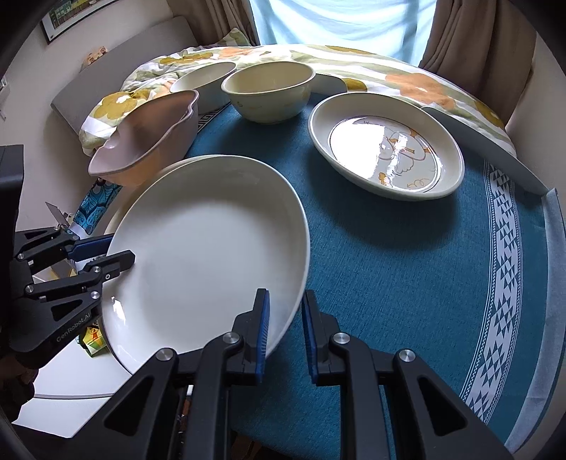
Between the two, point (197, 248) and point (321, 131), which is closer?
point (197, 248)

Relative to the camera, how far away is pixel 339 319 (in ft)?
0.483

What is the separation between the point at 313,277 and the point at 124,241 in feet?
0.544

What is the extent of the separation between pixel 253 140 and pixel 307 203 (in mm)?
111

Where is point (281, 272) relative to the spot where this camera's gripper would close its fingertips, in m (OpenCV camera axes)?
(-0.003, -0.017, 0.011)

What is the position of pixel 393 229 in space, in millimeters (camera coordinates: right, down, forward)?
(93, -12, 169)

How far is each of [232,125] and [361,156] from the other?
0.170 metres

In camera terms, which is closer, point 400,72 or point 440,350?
point 440,350

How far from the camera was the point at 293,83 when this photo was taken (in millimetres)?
237

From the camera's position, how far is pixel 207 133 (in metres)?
0.256

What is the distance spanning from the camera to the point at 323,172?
0.201m

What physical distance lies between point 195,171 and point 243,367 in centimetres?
16.5

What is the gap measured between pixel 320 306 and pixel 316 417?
86 millimetres

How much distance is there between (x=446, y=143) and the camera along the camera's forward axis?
17.7 centimetres

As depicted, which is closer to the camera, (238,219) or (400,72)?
(238,219)

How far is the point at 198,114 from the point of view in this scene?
28.4 cm

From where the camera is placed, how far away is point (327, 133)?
21.1 cm

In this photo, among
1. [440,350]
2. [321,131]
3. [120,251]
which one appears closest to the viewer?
[440,350]

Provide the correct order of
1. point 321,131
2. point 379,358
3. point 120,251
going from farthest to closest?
point 321,131, point 120,251, point 379,358

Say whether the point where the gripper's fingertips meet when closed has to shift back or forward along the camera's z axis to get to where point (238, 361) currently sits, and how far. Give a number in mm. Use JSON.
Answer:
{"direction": "back", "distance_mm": 58}

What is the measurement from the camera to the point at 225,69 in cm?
26.9

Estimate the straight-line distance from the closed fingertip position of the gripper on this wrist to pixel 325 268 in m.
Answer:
0.050

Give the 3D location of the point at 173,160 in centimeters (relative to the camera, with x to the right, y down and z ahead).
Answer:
(-12.1, -9.1, 20.8)

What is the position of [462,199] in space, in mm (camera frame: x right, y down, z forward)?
(187, -45, 168)

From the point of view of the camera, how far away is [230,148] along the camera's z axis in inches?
9.21

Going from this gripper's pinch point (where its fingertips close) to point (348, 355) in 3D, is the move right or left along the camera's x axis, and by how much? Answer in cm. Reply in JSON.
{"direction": "right", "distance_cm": 2.2}

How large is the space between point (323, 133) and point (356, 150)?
1.53 inches
